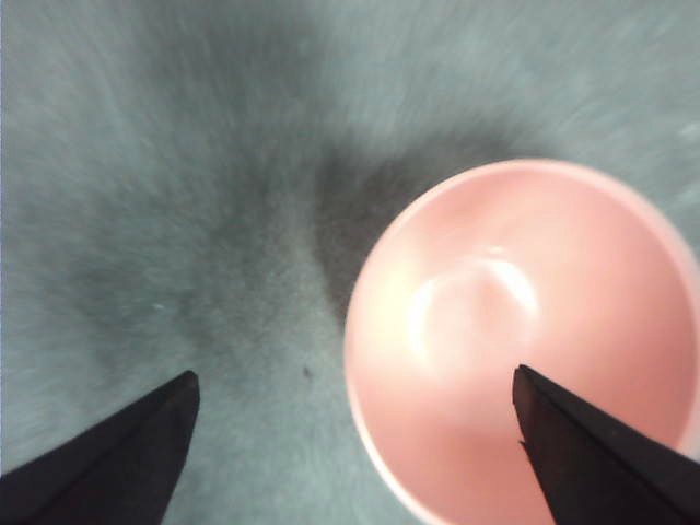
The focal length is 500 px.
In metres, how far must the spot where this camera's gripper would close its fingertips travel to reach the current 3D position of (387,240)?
0.046

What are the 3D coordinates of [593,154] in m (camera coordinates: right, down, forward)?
(0.103, -0.048, 0.219)

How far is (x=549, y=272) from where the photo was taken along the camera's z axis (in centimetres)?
19.4

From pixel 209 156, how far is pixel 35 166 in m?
0.065

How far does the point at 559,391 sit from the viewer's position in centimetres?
10.5

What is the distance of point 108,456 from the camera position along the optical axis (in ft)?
0.279

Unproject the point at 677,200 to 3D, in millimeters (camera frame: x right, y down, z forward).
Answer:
(143, -28, 223)

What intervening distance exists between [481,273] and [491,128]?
0.210 feet

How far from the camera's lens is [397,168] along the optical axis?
208 mm

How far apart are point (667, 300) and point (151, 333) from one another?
0.612 feet

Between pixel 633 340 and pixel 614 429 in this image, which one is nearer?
pixel 614 429

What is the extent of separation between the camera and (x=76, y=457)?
0.082 m

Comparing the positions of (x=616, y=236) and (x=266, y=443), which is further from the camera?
(x=266, y=443)

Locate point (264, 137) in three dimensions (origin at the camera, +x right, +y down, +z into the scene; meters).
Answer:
(-0.038, -0.051, 0.203)

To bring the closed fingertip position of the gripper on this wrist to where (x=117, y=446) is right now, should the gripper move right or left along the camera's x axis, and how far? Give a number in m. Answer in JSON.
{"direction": "left", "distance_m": 0.043}

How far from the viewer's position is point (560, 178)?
0.516 feet

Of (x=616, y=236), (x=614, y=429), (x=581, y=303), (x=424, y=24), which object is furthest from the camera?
(x=424, y=24)

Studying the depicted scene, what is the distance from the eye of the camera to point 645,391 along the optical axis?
0.558ft

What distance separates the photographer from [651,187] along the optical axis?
8.73 inches

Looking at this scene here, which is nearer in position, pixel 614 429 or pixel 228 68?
pixel 614 429

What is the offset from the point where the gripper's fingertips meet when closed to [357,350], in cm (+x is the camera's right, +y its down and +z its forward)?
(-0.1, -0.3, 2.8)

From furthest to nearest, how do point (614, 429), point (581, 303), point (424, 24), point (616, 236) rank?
point (424, 24)
point (581, 303)
point (616, 236)
point (614, 429)

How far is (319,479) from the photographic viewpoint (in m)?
0.200

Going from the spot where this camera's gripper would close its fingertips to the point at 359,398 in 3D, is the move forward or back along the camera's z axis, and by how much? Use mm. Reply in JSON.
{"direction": "forward", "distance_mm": 23}

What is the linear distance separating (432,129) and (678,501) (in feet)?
0.553

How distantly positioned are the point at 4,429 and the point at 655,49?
314mm

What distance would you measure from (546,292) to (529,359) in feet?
0.090
